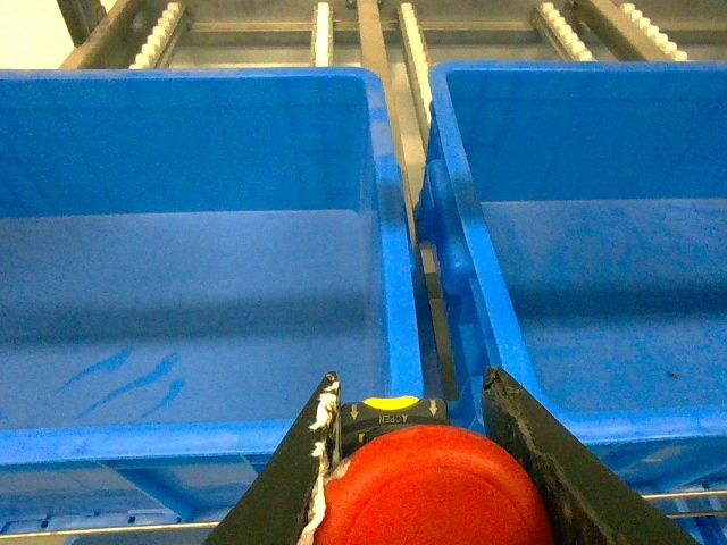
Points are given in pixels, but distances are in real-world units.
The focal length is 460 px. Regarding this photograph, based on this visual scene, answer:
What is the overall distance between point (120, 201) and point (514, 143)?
40.3cm

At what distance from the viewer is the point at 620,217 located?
50.8 centimetres

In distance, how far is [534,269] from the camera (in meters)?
0.463

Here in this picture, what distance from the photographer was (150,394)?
1.221 ft

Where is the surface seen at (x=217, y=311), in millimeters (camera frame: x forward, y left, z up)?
(422, 144, -24)

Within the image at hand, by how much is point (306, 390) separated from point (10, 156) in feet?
1.156

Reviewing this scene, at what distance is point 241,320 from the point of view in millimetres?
417

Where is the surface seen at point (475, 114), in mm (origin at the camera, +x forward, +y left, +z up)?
(415, -92, 157)

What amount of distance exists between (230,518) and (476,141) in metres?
0.431

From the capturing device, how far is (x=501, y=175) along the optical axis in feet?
1.567

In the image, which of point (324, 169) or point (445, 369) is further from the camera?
point (324, 169)

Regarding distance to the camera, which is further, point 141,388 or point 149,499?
point 141,388

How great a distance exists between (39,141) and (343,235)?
11.44 inches

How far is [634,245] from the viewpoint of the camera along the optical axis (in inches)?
19.16

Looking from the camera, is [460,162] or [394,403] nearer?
[394,403]

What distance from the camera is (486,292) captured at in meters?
0.243

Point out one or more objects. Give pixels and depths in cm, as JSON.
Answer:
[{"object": "red button", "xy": [432, 488], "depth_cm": 6.5}]

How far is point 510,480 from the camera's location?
6.9 centimetres
